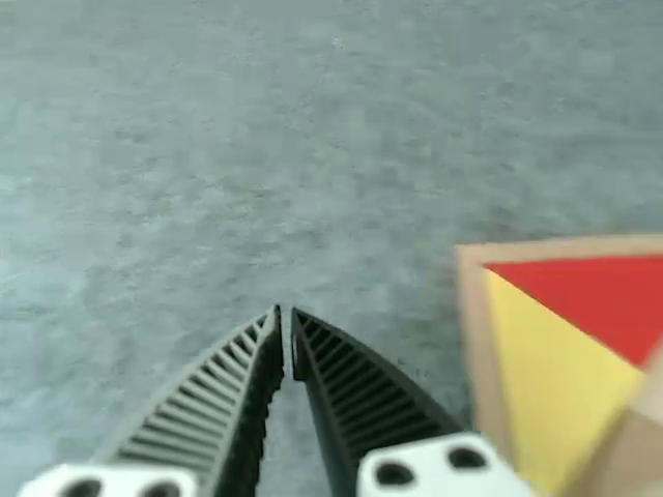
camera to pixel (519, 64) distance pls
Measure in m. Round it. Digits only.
0.27
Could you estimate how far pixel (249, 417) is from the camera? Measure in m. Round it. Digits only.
0.09
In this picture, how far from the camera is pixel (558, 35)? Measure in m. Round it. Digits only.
0.28
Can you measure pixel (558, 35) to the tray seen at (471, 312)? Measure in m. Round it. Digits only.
0.19
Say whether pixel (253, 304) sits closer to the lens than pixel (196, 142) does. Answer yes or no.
yes
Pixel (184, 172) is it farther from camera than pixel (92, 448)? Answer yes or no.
yes
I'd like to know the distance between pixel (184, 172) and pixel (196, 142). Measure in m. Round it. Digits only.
0.02
